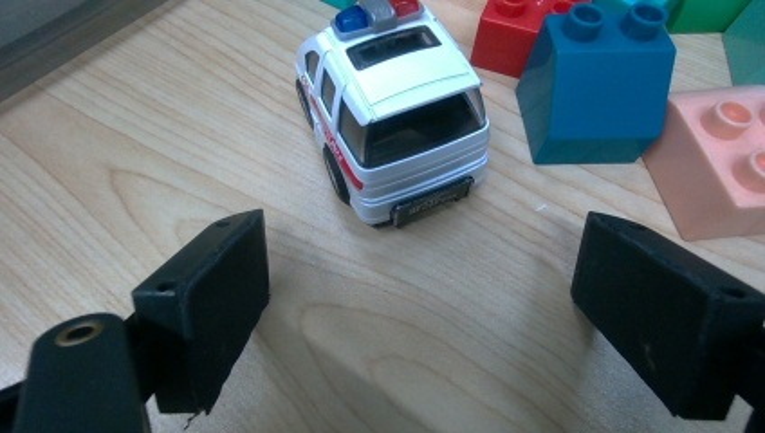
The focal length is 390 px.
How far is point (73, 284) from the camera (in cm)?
10.3
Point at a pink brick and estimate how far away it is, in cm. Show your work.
Position in the image: (704, 157)
Edge pixels: (704, 91), (704, 237)
Apparent span = 237 − 91 = 146 px
Actual span ≈ 4.0 cm
Distance from the camera = focal length × actual span ÷ apparent span = 390 × 4.0 ÷ 146 = 10.7 cm
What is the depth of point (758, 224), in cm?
10.1
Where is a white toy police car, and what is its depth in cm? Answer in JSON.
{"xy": [388, 83], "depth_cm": 8.4}
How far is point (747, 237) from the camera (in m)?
0.108
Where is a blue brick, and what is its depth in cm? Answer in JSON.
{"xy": [594, 85], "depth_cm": 10.5}
